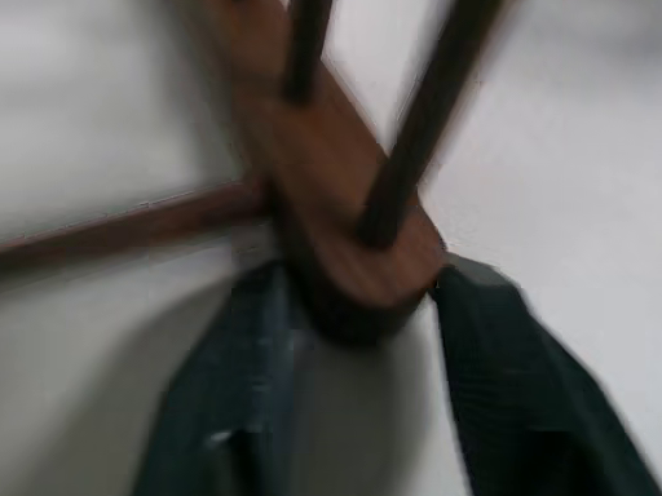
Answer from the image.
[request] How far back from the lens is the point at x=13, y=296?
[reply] Roughly 9.1cm.
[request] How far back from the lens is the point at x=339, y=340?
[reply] Roughly 9.7cm.
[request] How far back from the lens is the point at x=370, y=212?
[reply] Roughly 8.2cm.
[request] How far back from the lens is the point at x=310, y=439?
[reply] Roughly 8.9cm.
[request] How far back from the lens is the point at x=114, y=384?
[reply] Roughly 8.7cm.
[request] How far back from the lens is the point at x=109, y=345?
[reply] Roughly 9.0cm.
